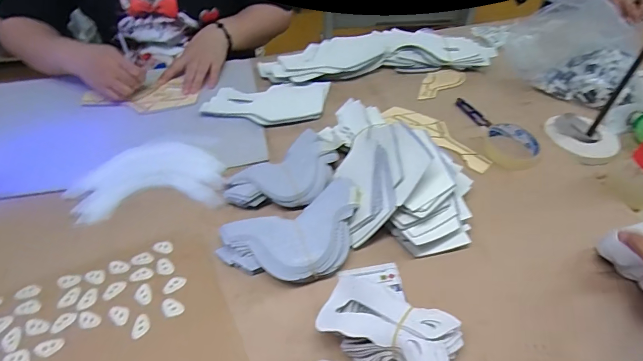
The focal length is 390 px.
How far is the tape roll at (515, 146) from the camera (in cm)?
61.9
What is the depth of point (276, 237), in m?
0.454
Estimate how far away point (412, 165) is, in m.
0.498
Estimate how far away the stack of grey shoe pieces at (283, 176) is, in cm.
55.5
